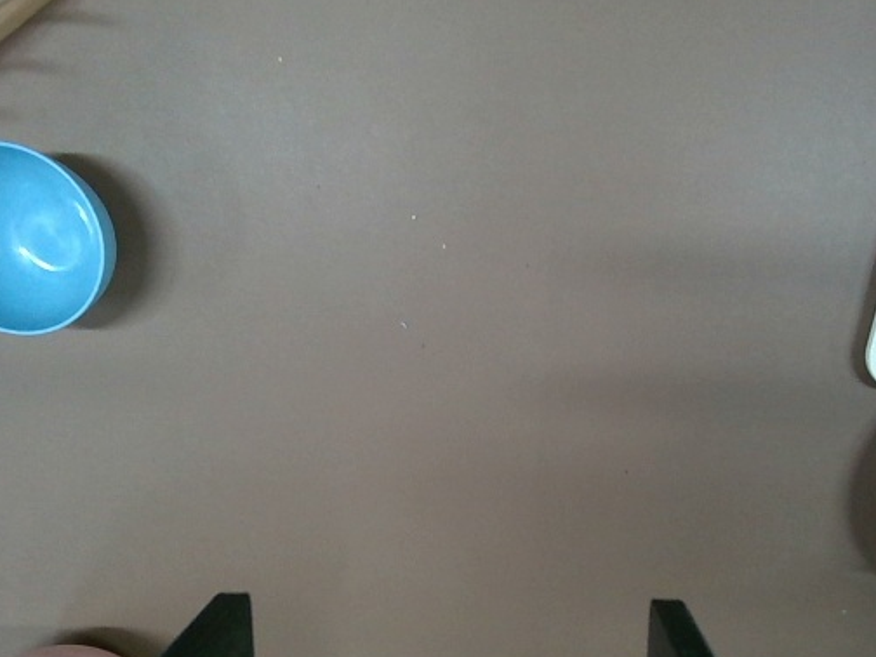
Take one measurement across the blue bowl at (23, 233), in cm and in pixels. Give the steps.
Physical span ≈ 13.5 cm
Edge pixels: (24, 146), (24, 334)
Apparent span = 334 - 146 = 188 px
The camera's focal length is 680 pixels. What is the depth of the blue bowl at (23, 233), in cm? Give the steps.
Distance = focal length × physical span / apparent span = 680 × 13.5 / 188 = 48.8 cm
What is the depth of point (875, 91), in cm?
50.7
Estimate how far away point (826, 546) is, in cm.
60.4
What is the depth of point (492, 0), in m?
0.49
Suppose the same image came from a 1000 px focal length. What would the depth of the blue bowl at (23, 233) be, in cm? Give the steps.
Distance = focal length × physical span / apparent span = 1000 × 13.5 / 188 = 71.8 cm
